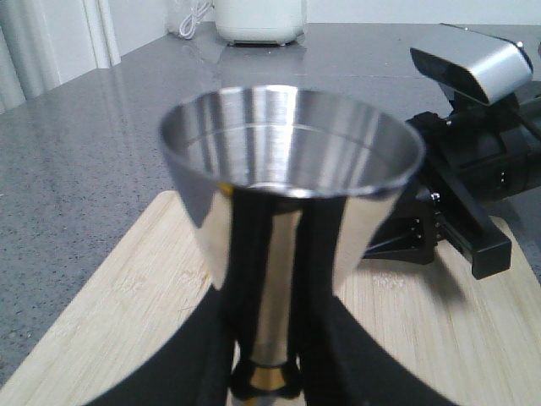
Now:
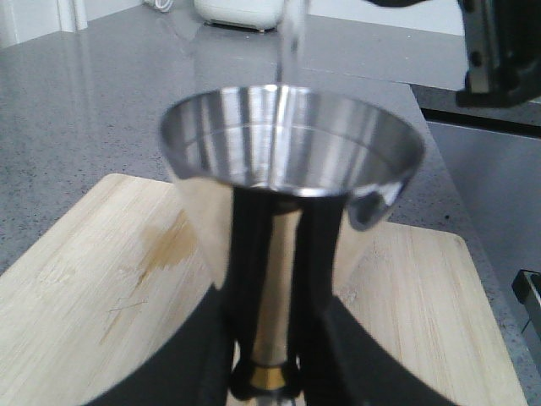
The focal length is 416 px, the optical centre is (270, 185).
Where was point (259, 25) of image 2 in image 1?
[279, 40]
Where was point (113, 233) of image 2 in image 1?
[173, 243]
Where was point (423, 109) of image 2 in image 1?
[452, 101]
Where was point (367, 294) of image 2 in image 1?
[416, 279]
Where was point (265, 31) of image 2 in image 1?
[286, 45]
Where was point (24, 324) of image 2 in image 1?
[108, 327]
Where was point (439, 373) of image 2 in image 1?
[496, 345]
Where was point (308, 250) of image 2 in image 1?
on the gripper
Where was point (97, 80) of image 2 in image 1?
[137, 110]
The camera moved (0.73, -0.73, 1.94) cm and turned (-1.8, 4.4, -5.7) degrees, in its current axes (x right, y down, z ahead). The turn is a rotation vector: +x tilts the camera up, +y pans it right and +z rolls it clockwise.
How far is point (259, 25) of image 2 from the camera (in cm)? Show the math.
Match in image 1: (279, 40)
Lens distortion: small
Without the rotation = (279, 40) rotated by (1.8, -4.4, 5.7) degrees = (262, 25)
Parallax in x = 262 - 259 = 3 px, too small to triangulate
Depth by eye: about 92.1 cm
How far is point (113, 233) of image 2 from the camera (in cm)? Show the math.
Match in image 1: (173, 243)
Lens distortion: small
Without the rotation = (173, 243) rotated by (1.8, -4.4, 5.7) degrees = (134, 219)
Parallax in x = 134 - 113 = 21 px
Pixels from centre = 134 - 270 = -136 px
Depth = (focal length * move right - pixels from centre * move ahead) / parallax = (416 * 0.73 - (-136) * 1.94) / 21 = (303.68 - (-263.84)) / 21 = 567.52 / 21 = 27.0 cm
